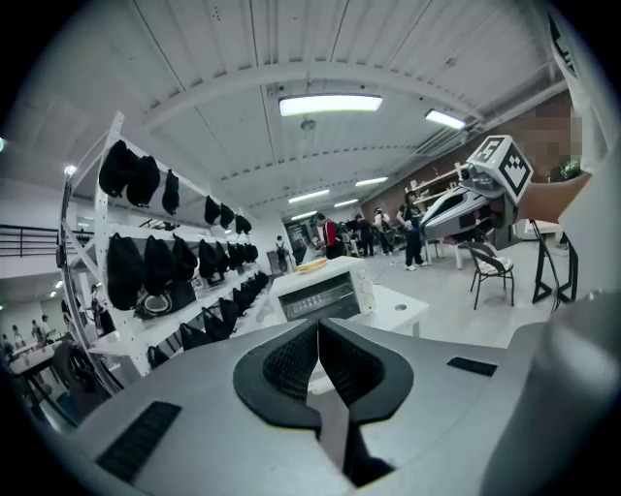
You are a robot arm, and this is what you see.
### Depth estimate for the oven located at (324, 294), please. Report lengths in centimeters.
62.1 centimeters

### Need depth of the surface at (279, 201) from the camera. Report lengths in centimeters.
481.9 centimeters

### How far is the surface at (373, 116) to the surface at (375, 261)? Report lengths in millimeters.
3843 millimeters

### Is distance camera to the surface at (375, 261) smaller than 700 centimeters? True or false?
true

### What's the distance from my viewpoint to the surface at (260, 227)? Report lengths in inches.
207.4 inches

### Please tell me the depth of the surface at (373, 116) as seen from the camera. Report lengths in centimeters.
197.9 centimeters

